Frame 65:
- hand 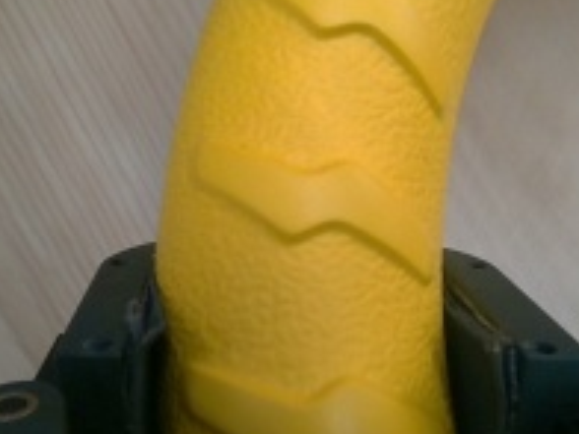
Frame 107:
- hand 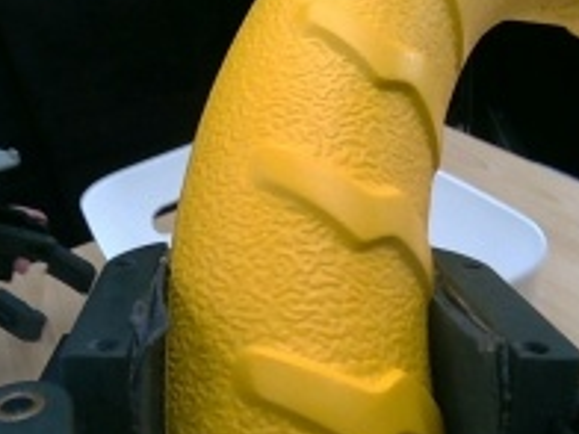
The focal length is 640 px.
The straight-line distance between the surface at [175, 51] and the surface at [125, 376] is 1436 mm.
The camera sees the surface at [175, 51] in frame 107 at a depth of 1433 mm.
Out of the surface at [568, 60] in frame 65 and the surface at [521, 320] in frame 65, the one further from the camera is the surface at [568, 60] in frame 65.
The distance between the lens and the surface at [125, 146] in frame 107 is 1478 mm.
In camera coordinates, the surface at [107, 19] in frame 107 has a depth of 1339 mm.
